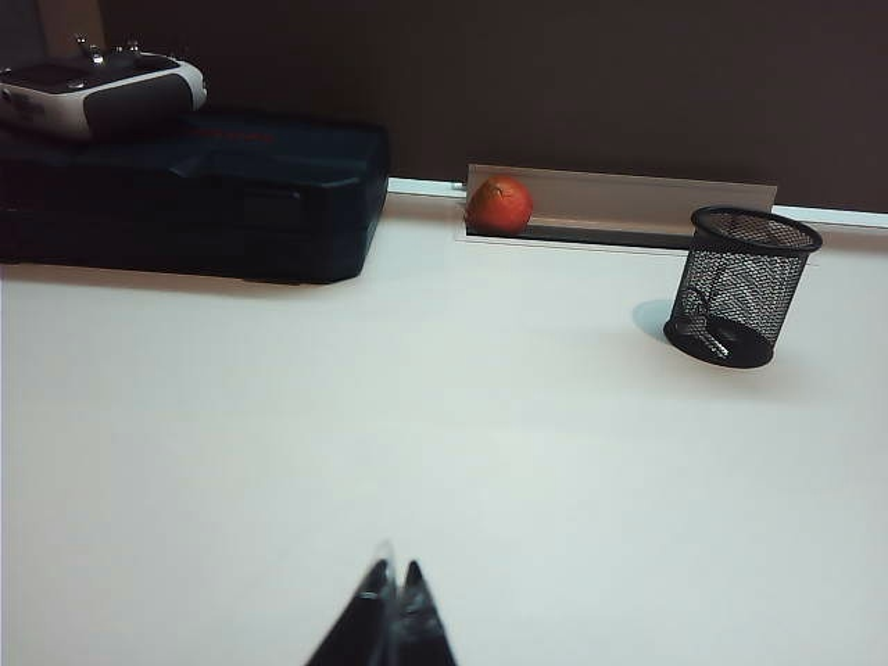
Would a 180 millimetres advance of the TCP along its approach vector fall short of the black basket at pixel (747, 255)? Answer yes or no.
yes
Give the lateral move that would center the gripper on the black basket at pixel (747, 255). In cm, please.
right by 20.9 centimetres
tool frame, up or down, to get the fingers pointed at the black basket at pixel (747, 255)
down
